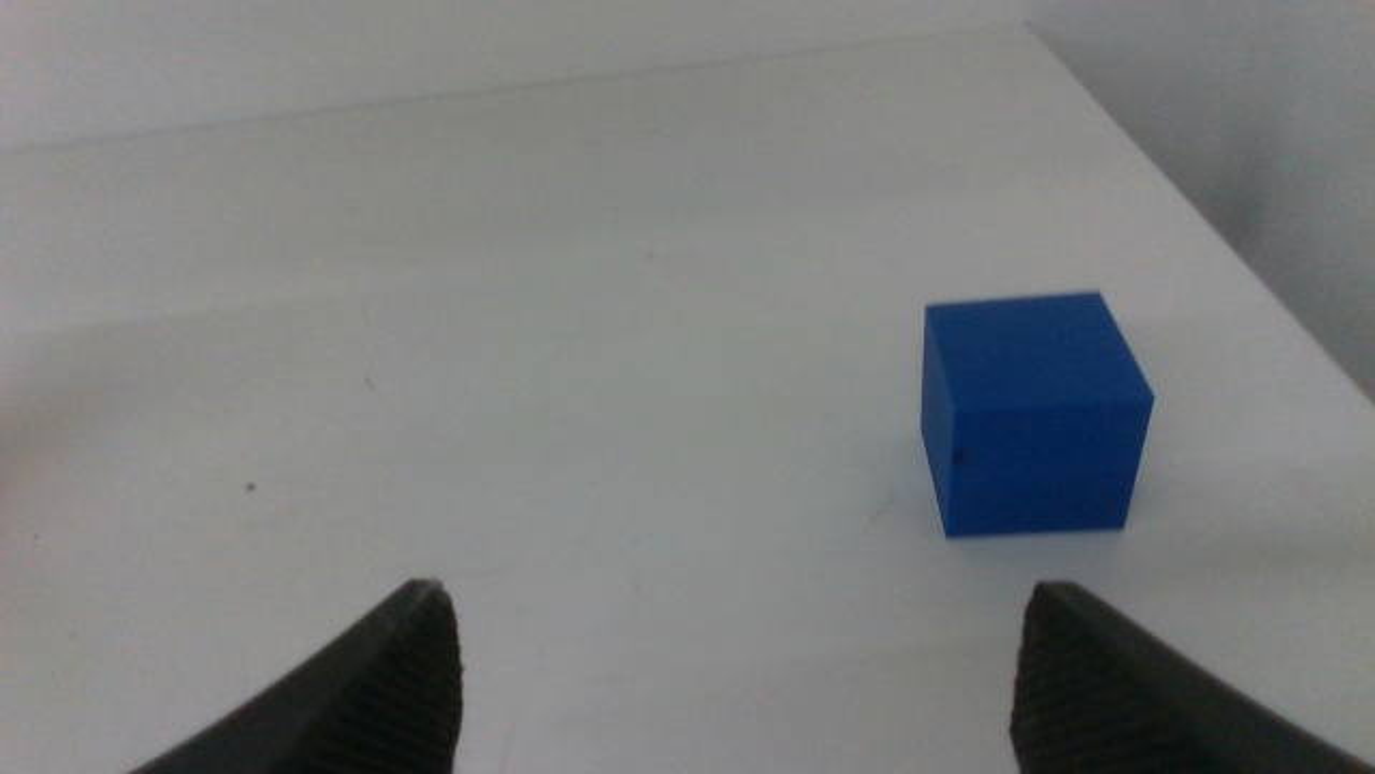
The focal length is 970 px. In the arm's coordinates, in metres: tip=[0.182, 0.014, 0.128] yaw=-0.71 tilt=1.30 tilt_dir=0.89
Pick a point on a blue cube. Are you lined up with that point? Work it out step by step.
Blue cube: at (1034, 413)
Going straight down, the gripper lands: below the image
Error right in the image ≈ 0.077 m
Error up in the image ≈ 0.125 m
Image right, in the arm's axes = (cos(yaw), sin(yaw)) = (cos(-0.71), sin(-0.71)) = (0.758, -0.652)
Image up, in the arm's axes = (-sin(yaw), cos(yaw)) = (0.652, 0.758)
Move = error right × image right + error up × image up = 0.077 × (0.758, -0.652) + 0.125 × (0.652, 0.758) = (0.140, 0.045) m
Target = tip + move = (0.182, 0.014) + (0.140, 0.045) = (0.322, 0.059) m
Length of the move = √(0.140² + 0.045²) = 0.147 m
Lined up (within 0.02 m)? 0.147 ≥ 0.02, so no
